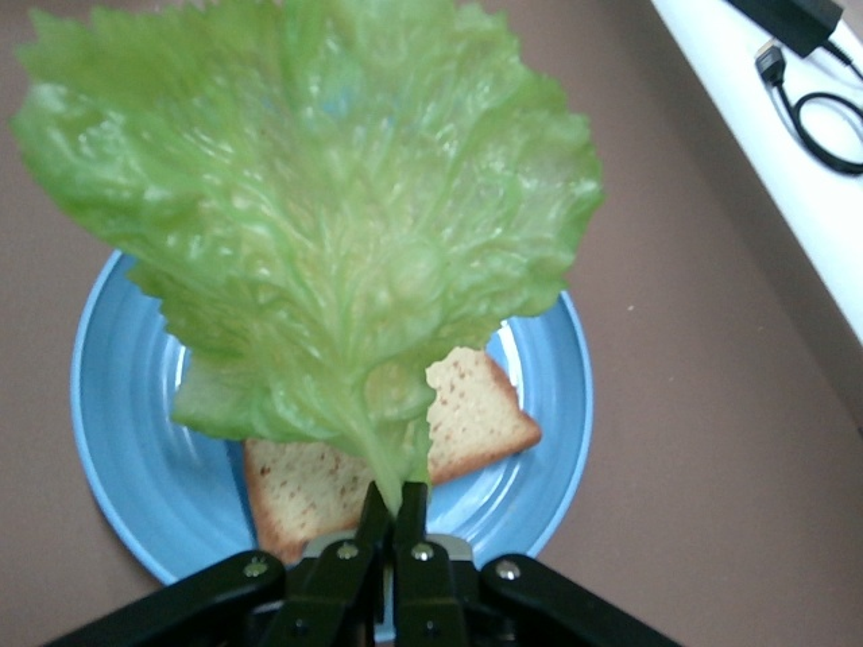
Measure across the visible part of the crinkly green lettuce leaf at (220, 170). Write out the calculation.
True span ≈ 12.5 cm
Opposite edges: (28, 92), (550, 305)
Apparent span = √((550 − 28)² + (305 − 92)²) = 564 px
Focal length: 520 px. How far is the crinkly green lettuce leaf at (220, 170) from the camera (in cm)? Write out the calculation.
Depth = focal length × true span / apparent span = 520 × 12.5 / 564 = 11.5 cm
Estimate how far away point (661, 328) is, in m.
0.29
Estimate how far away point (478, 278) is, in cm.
12.8
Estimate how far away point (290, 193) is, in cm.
12.3
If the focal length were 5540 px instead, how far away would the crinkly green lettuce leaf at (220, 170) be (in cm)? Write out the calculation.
Depth = focal length × true span / apparent span = 5540 × 12.5 / 564 = 122.8 cm
